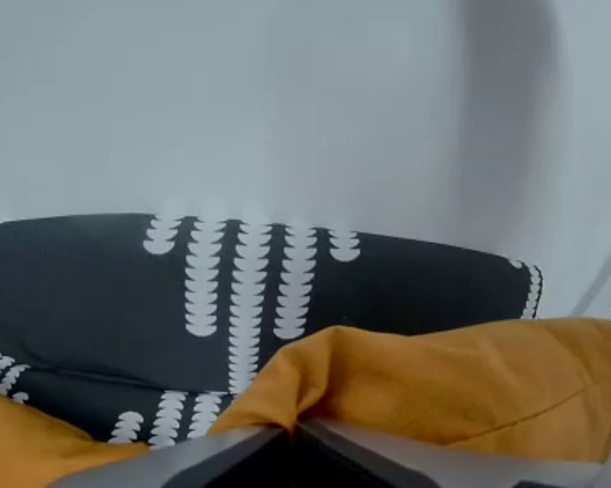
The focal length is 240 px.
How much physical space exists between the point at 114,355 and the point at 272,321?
0.282 meters

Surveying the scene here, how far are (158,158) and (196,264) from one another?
0.156 m

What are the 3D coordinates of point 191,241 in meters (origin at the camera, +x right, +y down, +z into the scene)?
(-0.154, -0.008, 0.315)

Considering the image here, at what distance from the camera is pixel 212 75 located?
27.2 centimetres

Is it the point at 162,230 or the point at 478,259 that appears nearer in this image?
the point at 162,230

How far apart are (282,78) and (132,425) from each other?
0.553 m

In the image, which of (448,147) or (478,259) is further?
(478,259)

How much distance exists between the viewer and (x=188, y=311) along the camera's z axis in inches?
12.59

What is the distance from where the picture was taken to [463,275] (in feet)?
1.302

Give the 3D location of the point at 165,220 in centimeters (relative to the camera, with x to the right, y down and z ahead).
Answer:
(-19.5, -4.0, 31.9)

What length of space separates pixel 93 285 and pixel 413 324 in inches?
20.37

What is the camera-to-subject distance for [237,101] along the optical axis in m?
0.291

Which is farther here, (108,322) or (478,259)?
(478,259)

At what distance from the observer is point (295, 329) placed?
0.353 m

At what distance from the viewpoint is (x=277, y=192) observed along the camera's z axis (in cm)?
35.0

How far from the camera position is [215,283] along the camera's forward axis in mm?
322

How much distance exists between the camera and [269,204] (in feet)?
1.168

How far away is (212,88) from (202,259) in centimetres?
22.1

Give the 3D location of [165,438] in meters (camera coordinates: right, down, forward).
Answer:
(-0.215, 0.294, 0.264)

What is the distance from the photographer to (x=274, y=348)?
35.4 centimetres

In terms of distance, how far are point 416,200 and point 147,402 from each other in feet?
1.839
